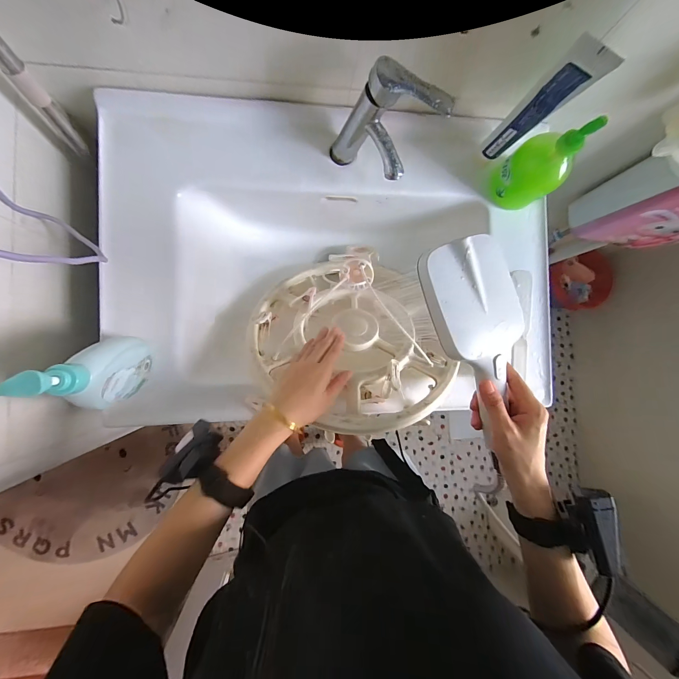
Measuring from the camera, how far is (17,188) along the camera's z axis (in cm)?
39.1

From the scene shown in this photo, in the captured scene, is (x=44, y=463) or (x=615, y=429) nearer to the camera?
(x=44, y=463)

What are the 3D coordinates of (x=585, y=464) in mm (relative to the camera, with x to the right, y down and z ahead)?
(1115, 566, 1410)

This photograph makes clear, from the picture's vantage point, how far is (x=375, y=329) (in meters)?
0.525

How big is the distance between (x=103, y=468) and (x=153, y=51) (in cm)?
131.7

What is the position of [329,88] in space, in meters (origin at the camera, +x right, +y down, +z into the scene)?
(-0.015, -0.363, 0.451)

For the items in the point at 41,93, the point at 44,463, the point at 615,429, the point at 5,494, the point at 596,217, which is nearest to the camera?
the point at 41,93

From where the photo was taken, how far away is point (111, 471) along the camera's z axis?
1.165m

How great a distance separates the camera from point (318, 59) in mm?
420

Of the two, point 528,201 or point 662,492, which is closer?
point 528,201

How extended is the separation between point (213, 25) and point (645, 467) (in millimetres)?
1808

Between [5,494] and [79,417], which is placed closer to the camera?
[79,417]

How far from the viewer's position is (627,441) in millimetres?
1279

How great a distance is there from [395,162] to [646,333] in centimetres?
130.6

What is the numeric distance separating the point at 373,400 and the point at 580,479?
1502 millimetres

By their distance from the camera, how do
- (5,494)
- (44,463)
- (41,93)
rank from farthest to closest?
(5,494)
(44,463)
(41,93)

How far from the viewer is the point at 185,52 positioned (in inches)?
14.90

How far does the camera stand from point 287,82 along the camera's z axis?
1.449 feet

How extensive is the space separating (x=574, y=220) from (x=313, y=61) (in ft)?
2.272

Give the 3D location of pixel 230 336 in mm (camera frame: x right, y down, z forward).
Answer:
(-186, -5, 528)

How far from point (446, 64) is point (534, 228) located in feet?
0.932

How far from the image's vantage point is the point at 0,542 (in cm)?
118.2

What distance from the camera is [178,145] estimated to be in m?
0.468
